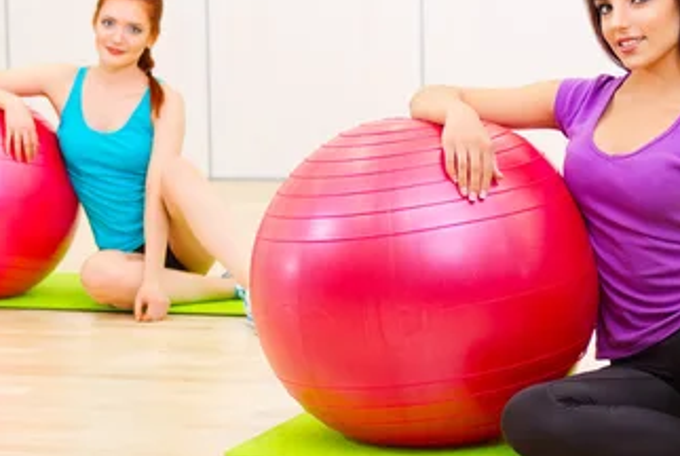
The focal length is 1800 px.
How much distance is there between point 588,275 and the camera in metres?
2.80

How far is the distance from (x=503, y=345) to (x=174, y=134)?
1.80 metres

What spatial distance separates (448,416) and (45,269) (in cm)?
205

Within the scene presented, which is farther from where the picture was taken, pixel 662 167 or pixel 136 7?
pixel 136 7

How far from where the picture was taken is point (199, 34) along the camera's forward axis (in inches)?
320

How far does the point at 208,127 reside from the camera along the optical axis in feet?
26.9

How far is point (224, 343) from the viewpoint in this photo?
4039 mm

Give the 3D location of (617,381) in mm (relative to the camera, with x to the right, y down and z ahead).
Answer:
(421, 233, 2715)

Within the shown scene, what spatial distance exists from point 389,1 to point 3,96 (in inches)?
145

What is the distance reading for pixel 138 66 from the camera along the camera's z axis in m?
4.53

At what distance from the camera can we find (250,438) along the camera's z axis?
3072mm

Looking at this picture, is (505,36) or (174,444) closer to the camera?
(174,444)

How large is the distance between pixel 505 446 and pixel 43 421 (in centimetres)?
87

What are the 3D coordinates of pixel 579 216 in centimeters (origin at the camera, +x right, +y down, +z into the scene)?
(38, -2, 285)

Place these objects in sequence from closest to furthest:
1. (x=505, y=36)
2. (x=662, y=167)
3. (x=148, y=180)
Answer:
1. (x=662, y=167)
2. (x=148, y=180)
3. (x=505, y=36)

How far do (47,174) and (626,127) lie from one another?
2.00m

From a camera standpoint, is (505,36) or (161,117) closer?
(161,117)

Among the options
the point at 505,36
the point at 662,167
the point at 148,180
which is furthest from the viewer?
the point at 505,36

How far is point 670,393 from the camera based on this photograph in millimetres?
2728

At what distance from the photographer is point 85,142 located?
14.4 ft

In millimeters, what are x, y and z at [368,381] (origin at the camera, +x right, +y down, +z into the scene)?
(44, 233, 2745)

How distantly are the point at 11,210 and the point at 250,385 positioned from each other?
1090mm

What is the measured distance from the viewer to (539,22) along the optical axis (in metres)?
7.70
